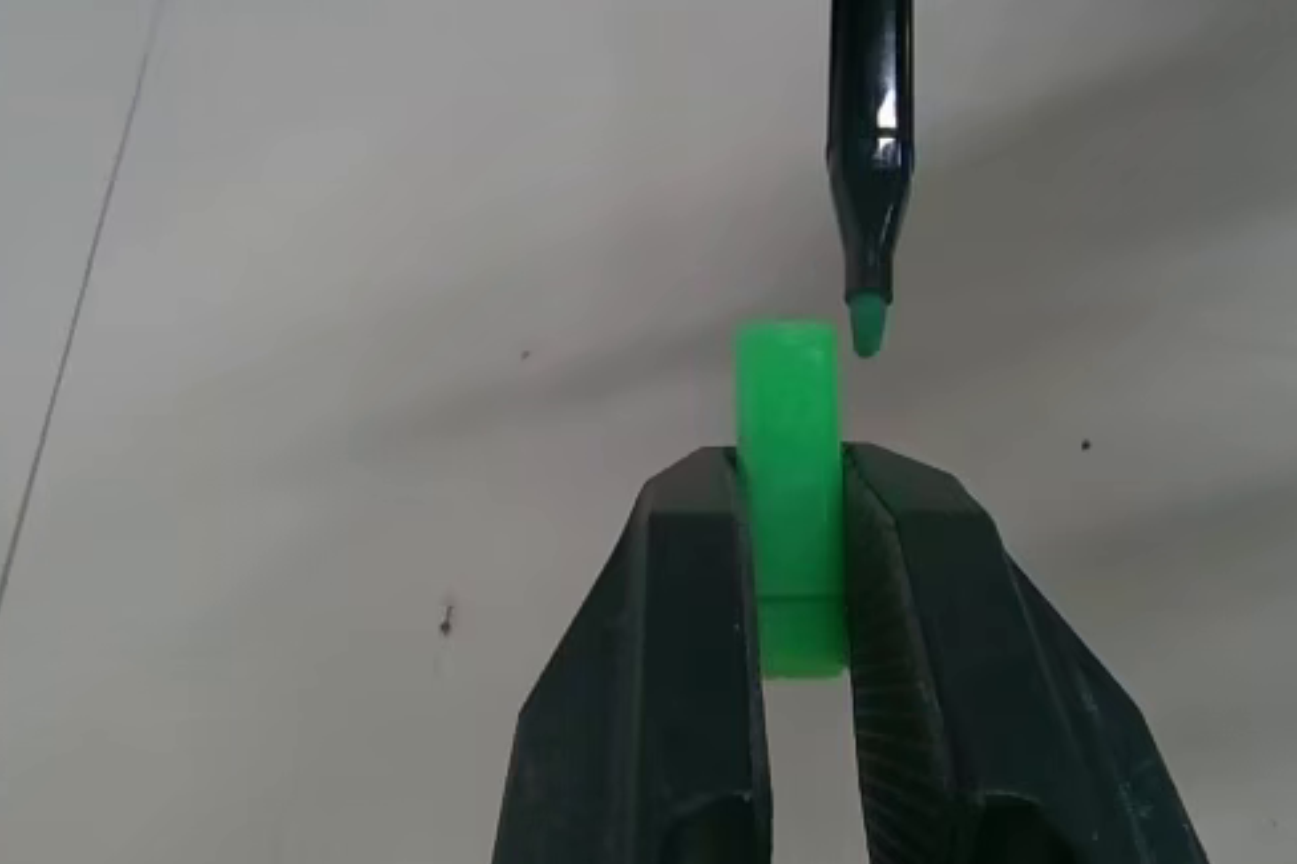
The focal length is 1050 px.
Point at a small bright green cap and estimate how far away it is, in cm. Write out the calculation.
Location: (790, 453)
Opposite edges: (785, 322), (793, 675)
Size in pixels = √((793 - 785)² + (675 - 322)²) = 353 px
Real size ≈ 3.3 cm
Distance = focal length · real size / size in pixels = 1050 · 3.3 / 353 = 9.8 cm
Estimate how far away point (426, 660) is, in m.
0.190
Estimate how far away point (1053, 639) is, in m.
0.069
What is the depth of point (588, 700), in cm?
6.6
